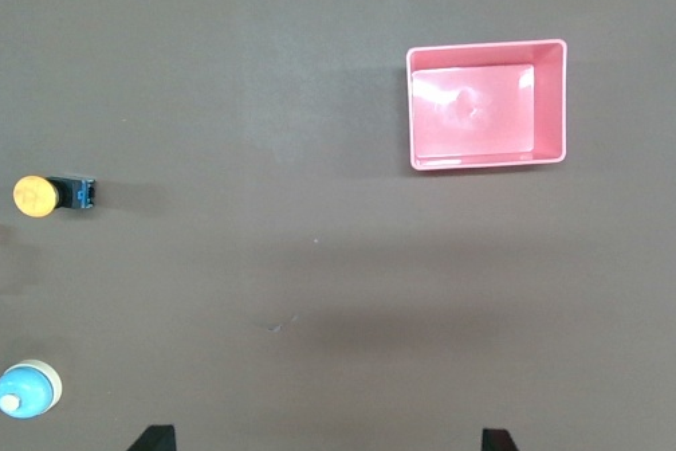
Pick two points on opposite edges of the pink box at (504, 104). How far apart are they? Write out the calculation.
Actual span ≈ 15.4 cm
Edges: (408, 110), (565, 101)
Apparent span = √((565 − 408)² + (110 − 101)²) = 157 px
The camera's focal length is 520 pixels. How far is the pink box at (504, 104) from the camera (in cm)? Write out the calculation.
Distance from the camera = focal length × actual span / apparent span = 520 × 15.4 / 157 = 51.0 cm
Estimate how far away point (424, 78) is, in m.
0.534
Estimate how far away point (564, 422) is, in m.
0.605
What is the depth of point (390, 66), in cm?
53.4
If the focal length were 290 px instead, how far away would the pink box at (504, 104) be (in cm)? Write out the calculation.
Distance from the camera = focal length × actual span / apparent span = 290 × 15.4 / 157 = 28.4 cm
